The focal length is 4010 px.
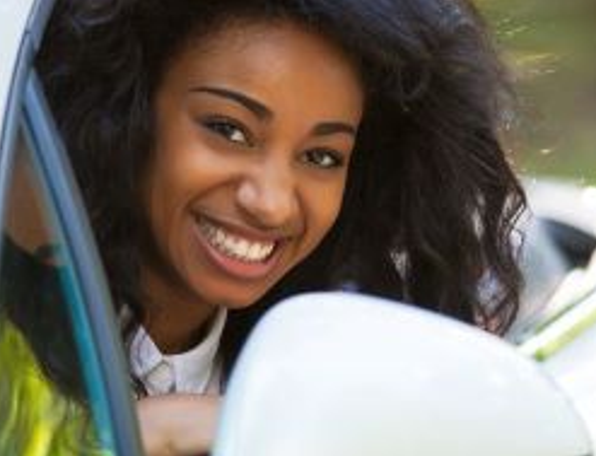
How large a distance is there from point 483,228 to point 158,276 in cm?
61

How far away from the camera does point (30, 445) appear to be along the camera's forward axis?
2693 millimetres

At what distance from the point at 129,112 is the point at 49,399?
917 millimetres

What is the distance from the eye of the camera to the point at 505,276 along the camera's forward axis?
14.3 ft

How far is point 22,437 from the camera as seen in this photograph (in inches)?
105

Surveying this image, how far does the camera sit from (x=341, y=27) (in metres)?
3.73

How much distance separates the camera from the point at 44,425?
108 inches

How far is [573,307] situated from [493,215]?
27cm

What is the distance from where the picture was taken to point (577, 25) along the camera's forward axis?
30.2m

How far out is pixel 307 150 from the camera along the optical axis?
3735 mm

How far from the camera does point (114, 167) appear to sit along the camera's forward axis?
3.67 meters

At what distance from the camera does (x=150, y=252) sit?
3.74 m

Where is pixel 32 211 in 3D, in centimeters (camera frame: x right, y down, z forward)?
(-19, -1, 282)

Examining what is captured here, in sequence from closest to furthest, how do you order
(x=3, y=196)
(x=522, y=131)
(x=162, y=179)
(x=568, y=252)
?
(x=3, y=196) → (x=162, y=179) → (x=522, y=131) → (x=568, y=252)

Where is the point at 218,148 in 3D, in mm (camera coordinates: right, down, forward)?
(-73, -73, 3679)

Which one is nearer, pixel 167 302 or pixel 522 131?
pixel 167 302

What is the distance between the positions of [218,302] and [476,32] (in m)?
0.50

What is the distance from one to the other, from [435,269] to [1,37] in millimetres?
1455

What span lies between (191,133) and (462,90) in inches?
19.0

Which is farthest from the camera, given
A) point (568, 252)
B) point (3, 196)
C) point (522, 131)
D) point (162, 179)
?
point (568, 252)

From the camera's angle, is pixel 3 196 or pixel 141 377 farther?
pixel 141 377

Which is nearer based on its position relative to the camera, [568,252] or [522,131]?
[522,131]

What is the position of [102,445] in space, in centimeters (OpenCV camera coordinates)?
(-13, 15, 277)
